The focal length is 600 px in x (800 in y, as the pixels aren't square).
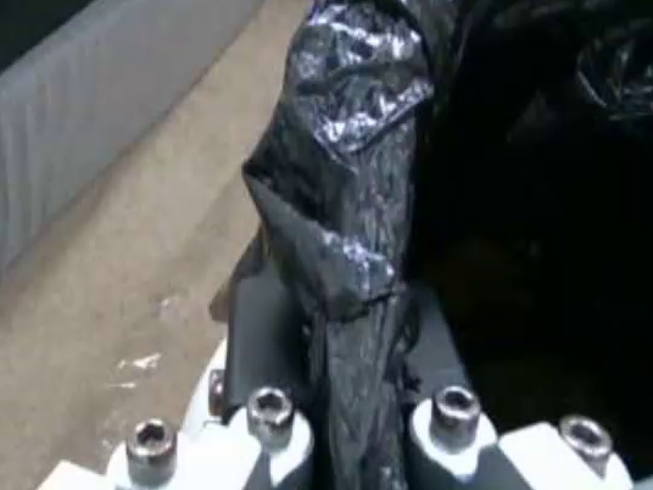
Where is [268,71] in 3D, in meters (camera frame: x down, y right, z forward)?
(-0.236, -0.106, 1.088)

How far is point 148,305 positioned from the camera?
2.208 ft

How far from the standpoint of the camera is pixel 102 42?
2.293 ft

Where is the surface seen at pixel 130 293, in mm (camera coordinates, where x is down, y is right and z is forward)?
(42, -227, 676)

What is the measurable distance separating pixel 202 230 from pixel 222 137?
0.598 ft

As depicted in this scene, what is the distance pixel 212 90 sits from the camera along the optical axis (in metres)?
1.00

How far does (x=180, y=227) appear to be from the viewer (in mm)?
766

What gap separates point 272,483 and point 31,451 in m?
0.53

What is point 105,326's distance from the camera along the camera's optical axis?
2.100ft

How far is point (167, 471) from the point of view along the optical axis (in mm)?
86

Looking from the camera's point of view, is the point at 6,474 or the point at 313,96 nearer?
the point at 313,96

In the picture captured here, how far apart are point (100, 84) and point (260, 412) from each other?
27.51 inches

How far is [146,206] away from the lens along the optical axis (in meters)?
0.78

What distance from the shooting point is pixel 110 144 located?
2.567 ft

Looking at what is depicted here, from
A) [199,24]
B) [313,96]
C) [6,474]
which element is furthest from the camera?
[199,24]

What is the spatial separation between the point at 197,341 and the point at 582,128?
53.0 cm

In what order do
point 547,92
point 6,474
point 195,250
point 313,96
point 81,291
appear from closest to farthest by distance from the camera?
point 313,96 → point 547,92 → point 6,474 → point 81,291 → point 195,250

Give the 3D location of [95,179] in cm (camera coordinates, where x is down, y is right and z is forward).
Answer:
(-6.6, -30.8, 77.5)

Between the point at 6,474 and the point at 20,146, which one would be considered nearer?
the point at 6,474

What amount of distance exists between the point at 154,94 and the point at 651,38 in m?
0.77

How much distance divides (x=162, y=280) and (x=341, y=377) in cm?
63.4

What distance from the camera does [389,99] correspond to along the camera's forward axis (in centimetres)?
11.3

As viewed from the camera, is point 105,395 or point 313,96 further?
point 105,395
